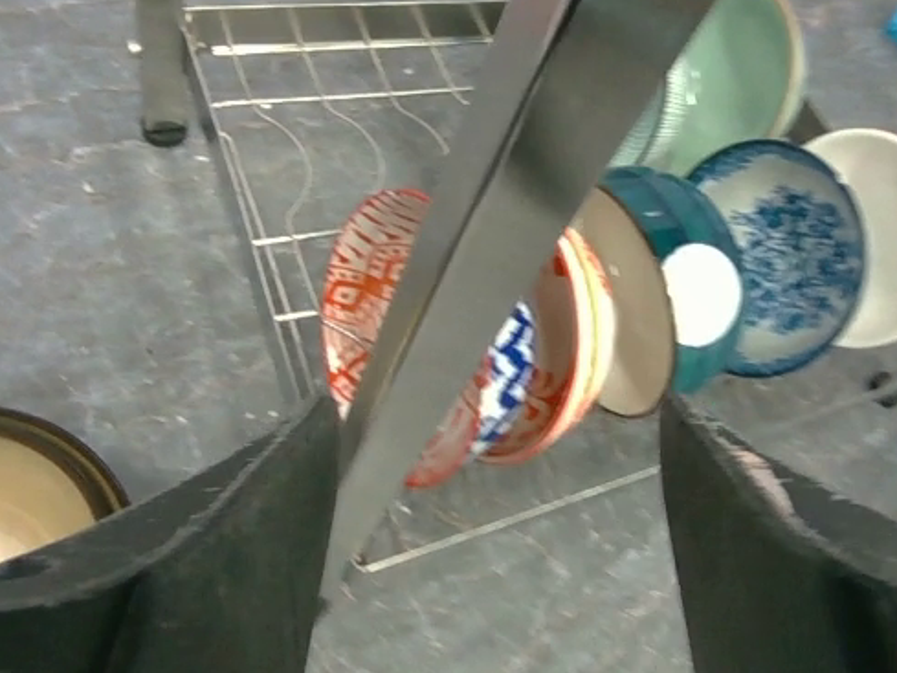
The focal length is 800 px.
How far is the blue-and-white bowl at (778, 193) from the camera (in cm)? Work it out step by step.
True span ≈ 11.0 cm
Opposite edges: (763, 139), (809, 362)
Span in the image = √((809 − 763)² + (362 − 139)²) = 228 px
Depth = focal length × true span / span in the image = 800 × 11.0 / 228 = 38.6 cm
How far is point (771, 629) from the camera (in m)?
0.09
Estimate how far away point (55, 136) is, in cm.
41.2
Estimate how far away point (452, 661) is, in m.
0.35
